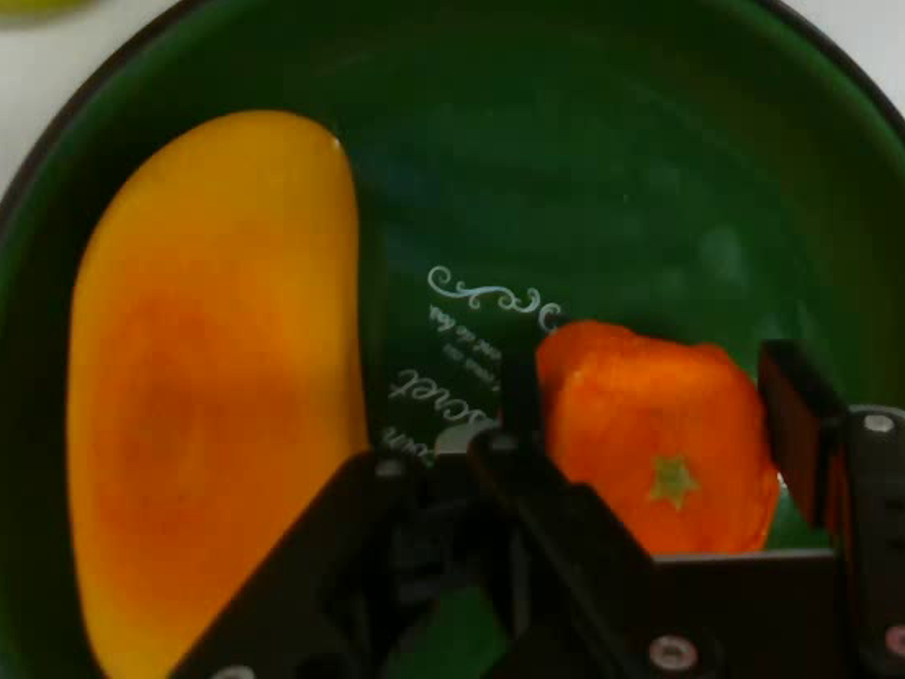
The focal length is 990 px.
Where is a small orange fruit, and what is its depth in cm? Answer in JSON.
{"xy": [663, 449], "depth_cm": 17.7}
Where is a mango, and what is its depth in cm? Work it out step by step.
Location: (215, 383)
Opposite edges: (67, 401), (361, 388)
Apparent span = sqrt((361 - 67)^2 + (401 - 388)^2) = 294 px
True span ≈ 5.6 cm
Distance = focal length * true span / apparent span = 990 * 5.6 / 294 = 18.9 cm
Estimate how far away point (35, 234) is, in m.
0.21
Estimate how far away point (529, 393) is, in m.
0.17
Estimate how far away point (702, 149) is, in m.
0.23
